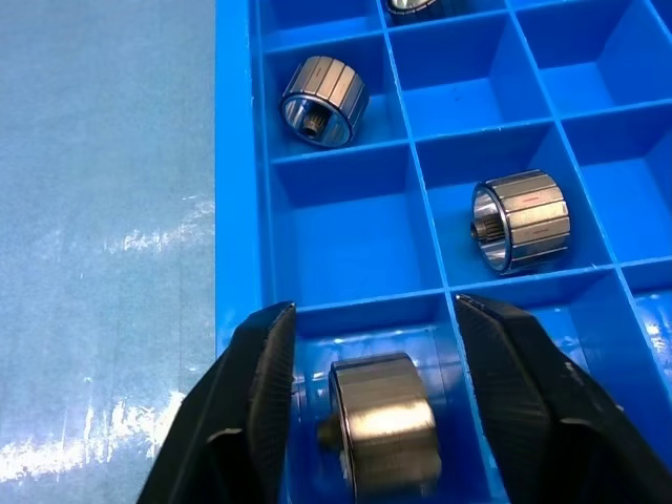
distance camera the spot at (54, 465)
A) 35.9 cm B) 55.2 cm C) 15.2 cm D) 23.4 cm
C)
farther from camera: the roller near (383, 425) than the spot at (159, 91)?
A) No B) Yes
A)
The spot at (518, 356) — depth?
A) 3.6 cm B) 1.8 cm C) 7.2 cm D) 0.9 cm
C)
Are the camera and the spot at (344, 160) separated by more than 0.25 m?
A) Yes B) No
B)
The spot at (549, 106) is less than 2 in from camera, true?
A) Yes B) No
B)
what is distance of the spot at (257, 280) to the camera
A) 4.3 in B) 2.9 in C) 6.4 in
A)
